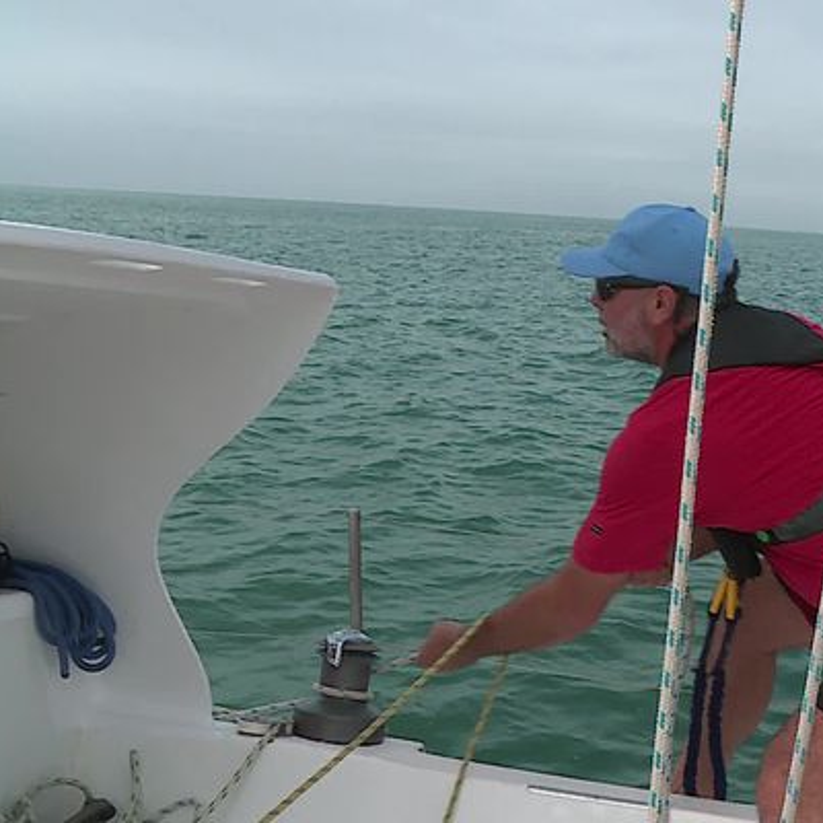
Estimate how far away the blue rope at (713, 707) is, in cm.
273.6
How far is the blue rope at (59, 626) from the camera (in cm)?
248.2
